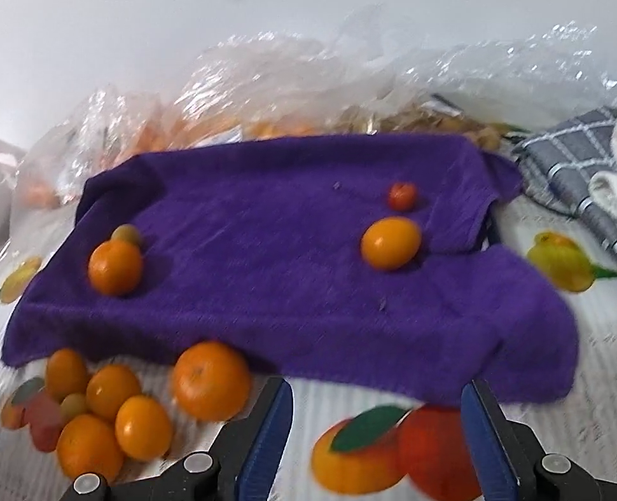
### Find the real distance, not the image one, between the point at (511, 257) and the point at (358, 31). [centimetres] Round it.
25 centimetres

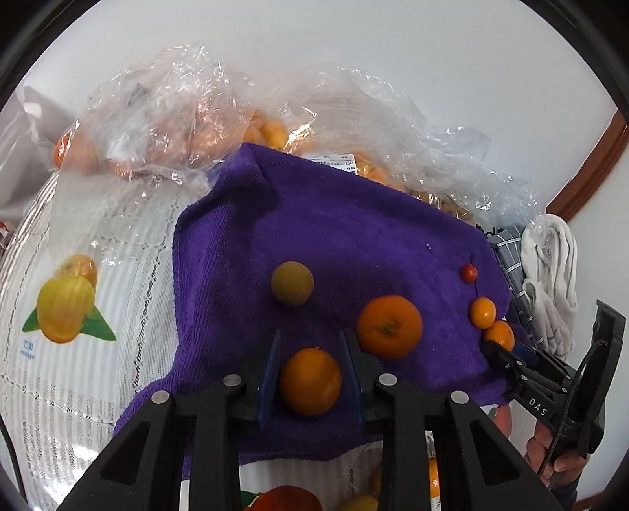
### Find the real distance, not the image one, between the point at (122, 316) and the point at (167, 383). [centimetres] Round it.
7 centimetres

